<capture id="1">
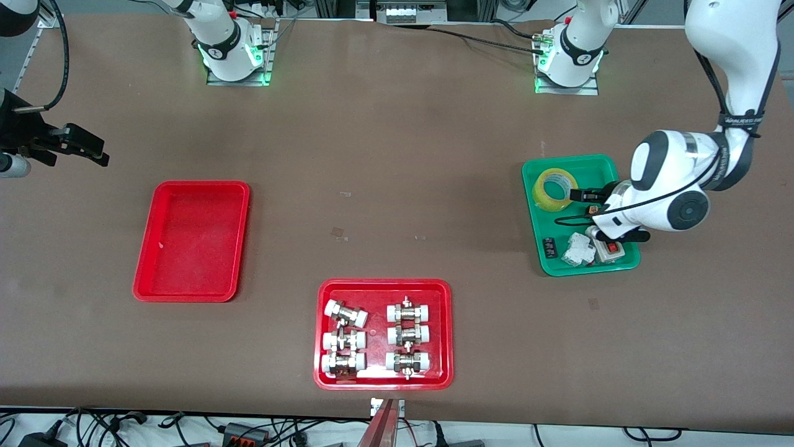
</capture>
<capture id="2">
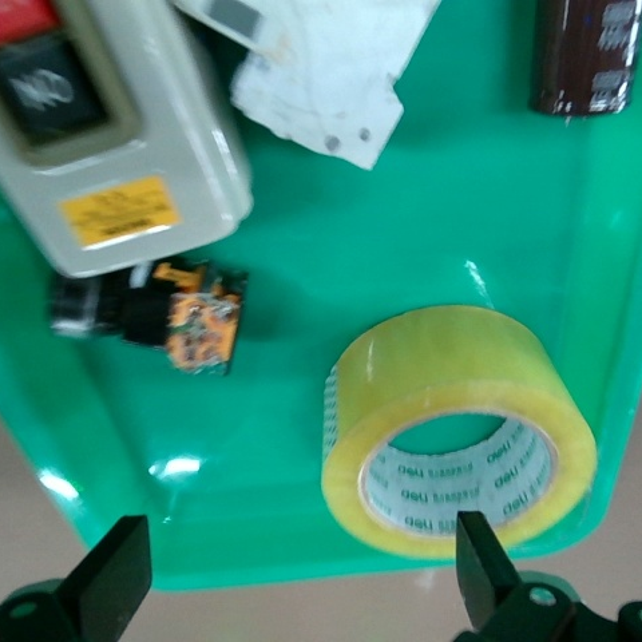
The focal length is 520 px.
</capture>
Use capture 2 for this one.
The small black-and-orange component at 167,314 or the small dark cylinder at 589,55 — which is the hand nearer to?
small black-and-orange component
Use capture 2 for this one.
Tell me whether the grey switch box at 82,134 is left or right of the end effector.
left
